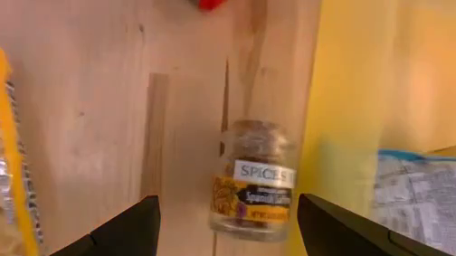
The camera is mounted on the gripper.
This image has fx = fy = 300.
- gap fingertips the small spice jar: 3.2 cm
